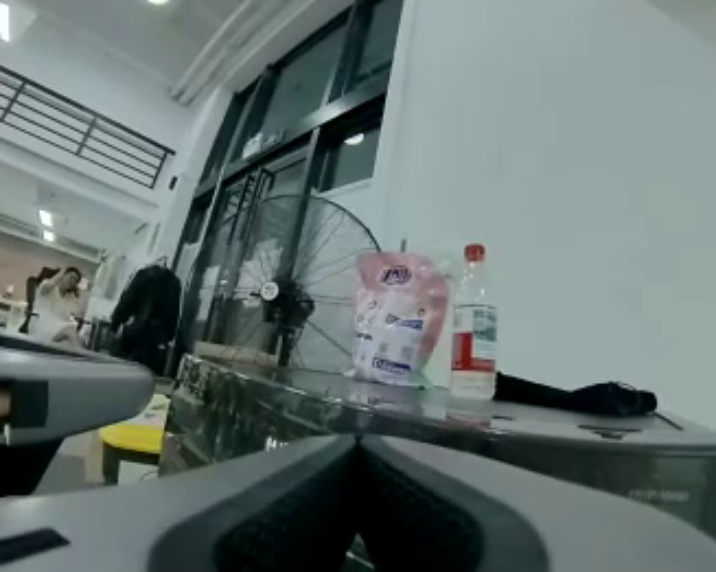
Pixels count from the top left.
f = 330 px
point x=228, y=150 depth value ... 3.88 m.
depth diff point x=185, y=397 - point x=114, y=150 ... -3.78 m.
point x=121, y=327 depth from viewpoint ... 2.72 m.
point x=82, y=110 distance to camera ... 3.75 m.
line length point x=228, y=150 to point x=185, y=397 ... 4.21 m.
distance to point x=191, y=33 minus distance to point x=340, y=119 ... 1.71 m.
